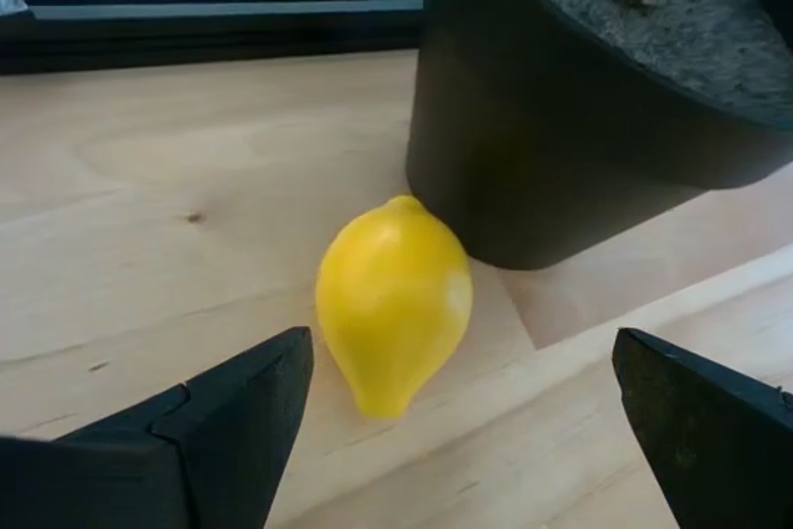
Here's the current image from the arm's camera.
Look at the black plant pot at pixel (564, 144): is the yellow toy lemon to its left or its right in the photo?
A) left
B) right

A) left

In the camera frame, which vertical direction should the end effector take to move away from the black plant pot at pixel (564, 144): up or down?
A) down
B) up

A) down

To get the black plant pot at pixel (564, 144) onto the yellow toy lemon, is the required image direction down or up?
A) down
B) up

A) down

